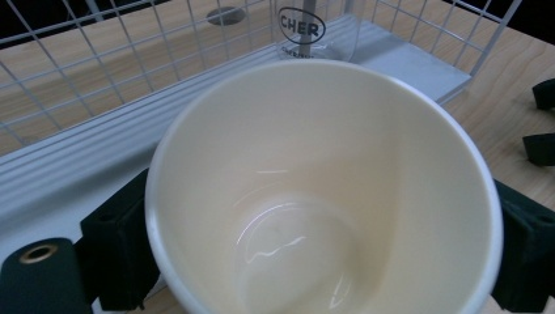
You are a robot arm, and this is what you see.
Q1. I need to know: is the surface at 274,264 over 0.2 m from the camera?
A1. no

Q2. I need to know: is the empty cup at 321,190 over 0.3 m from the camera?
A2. no

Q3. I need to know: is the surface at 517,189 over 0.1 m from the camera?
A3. yes

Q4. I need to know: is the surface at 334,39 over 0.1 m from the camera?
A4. yes

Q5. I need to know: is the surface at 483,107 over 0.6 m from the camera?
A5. no

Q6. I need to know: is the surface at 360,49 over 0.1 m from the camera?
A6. yes

